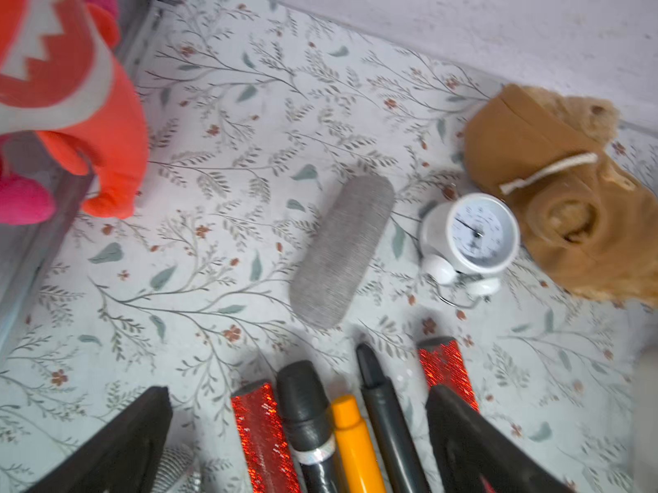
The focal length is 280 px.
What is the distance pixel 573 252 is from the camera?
0.887 ft

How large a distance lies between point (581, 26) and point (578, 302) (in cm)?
29.4

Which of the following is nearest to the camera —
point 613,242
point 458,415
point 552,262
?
point 458,415

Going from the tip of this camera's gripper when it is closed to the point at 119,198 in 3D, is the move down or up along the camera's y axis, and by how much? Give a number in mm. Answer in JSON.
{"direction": "up", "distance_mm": 90}

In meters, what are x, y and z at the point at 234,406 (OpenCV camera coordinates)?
(-0.086, 0.134, 0.242)

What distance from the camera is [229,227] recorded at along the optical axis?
29.5 centimetres

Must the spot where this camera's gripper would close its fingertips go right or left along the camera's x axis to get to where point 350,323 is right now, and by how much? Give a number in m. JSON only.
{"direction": "right", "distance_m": 0.029}

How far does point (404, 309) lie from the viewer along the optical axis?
12.15 inches

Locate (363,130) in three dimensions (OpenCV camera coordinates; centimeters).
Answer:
(4.1, -13.5, 34.8)

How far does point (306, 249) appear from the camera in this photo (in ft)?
1.00

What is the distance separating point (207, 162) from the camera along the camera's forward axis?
30.7 centimetres

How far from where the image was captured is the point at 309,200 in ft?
1.04

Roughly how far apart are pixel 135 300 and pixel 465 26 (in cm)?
48.6

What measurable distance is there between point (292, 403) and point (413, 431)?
134mm

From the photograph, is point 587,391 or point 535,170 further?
point 587,391

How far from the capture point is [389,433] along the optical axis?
261 mm

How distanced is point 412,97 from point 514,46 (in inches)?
5.41

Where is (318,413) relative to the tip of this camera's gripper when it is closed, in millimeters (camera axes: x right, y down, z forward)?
(-2, 89, 150)

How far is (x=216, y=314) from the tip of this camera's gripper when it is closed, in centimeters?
21.1

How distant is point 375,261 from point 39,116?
0.29 m

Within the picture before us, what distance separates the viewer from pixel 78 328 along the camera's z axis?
0.25 meters

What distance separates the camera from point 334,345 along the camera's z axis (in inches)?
11.46

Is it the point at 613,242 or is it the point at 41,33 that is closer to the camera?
the point at 41,33

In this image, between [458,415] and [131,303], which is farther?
[131,303]

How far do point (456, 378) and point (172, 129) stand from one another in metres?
0.39

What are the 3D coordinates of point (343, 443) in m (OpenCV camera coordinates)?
(0.012, 0.172, 0.261)

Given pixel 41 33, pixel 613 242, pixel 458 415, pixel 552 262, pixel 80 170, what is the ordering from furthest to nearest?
pixel 552 262, pixel 613 242, pixel 80 170, pixel 41 33, pixel 458 415
